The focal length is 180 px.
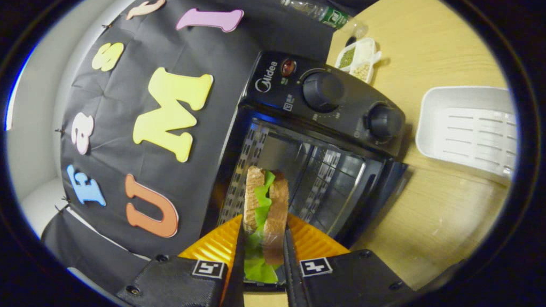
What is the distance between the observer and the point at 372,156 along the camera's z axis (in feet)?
0.53

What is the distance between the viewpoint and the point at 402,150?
16.7cm

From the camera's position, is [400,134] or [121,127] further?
[121,127]

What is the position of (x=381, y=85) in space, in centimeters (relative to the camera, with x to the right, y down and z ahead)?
(18.6, -12.7, 22.5)

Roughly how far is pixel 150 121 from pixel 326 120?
0.69 meters

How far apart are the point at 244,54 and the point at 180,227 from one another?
88.3cm

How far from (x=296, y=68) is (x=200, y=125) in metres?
0.54

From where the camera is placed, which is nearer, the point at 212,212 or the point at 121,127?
the point at 212,212

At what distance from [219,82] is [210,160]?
0.33 metres

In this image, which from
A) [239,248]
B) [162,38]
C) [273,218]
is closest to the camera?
[239,248]

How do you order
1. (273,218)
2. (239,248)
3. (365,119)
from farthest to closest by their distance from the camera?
(365,119) → (273,218) → (239,248)

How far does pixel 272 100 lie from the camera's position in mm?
126

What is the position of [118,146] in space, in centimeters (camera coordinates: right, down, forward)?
(-70.0, -3.0, 54.5)

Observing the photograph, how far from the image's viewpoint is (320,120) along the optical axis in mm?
133

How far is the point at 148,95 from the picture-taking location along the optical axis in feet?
1.75

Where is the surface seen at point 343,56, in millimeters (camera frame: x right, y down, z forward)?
(180, -264, 333)

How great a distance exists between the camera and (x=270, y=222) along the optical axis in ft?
0.35

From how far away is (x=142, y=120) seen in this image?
54.7 cm

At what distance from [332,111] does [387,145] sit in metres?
0.08

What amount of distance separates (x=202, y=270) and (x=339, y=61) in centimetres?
48.2

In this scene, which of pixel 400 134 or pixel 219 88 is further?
pixel 219 88

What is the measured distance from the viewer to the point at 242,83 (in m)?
0.56

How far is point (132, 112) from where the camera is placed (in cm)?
53.7
